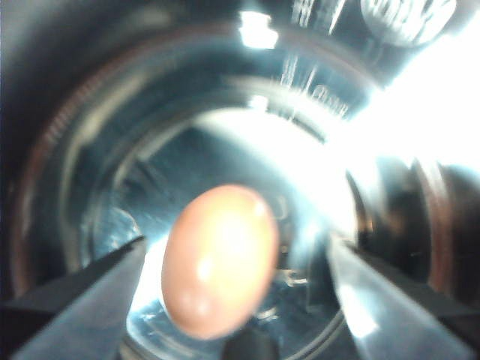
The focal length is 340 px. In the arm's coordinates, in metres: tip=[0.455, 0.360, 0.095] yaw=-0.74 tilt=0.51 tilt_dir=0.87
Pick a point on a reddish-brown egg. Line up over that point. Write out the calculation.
Reddish-brown egg: at (221, 259)
Spot straight below the gripper: (245, 244)
Error right in the picture ≈ -0.008 m
Error up in the picture ≈ -0.005 m
Picture right, in the arm's axes = (cos(yaw), sin(yaw)) = (cos(-0.74), sin(-0.74)) = (0.738, -0.674)
Picture up, in the arm's axes = (-sin(yaw), cos(yaw)) = (0.674, 0.738)
Move = error right × picture right + error up × picture up = -0.008 × (0.738, -0.674) + (-0.005) × (0.674, 0.738) = (-0.009, 0.002) m
New position = tip + move = (0.455, 0.360) + (-0.009, 0.002) = (0.446, 0.362) m
Distance to move = √((-0.009)² + 0.002²) = 0.009 m
Lined up before moving (within 0.02 m)? 0.009 < 0.02, so yes
